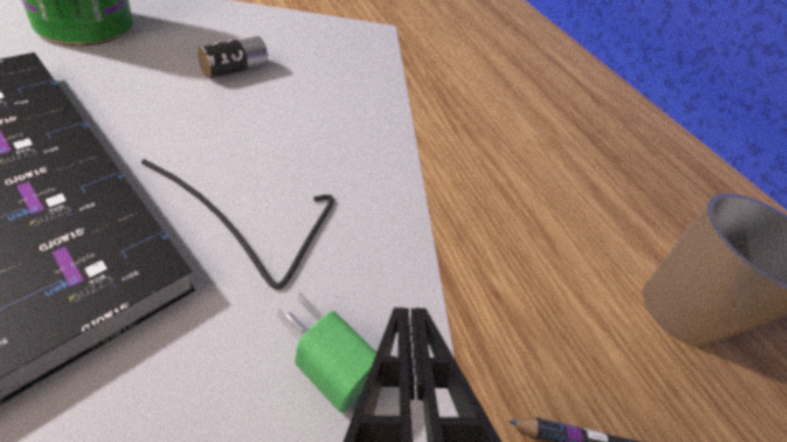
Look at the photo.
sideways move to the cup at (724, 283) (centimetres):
16.5 right
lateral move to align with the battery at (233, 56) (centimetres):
13.2 left
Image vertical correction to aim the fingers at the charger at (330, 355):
down
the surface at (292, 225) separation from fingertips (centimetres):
13.9
